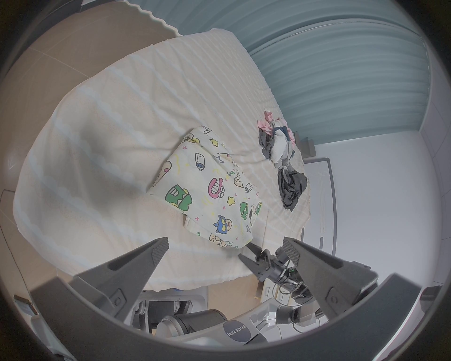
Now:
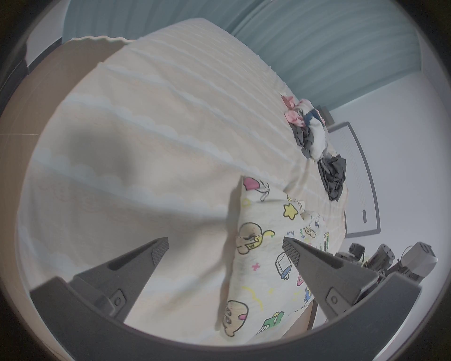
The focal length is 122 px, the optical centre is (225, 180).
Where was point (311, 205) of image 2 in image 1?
[254, 185]
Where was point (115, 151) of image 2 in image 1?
[149, 86]
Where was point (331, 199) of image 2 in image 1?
[285, 206]
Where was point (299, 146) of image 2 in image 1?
[261, 146]
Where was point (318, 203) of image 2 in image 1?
[264, 192]
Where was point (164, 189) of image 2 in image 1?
[162, 108]
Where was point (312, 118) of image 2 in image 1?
[278, 130]
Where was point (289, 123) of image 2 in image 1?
[259, 128]
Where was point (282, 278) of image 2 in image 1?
[198, 168]
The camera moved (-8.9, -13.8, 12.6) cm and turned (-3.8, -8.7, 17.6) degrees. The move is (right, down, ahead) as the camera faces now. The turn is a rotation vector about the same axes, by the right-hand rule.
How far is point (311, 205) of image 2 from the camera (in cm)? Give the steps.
In image 1: (254, 185)
Lens distortion: too large to triangulate
Depth ≈ 33.5 cm
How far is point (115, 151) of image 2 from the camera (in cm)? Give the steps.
In image 1: (149, 86)
Lens distortion: too large to triangulate
Depth ≈ 9.1 cm
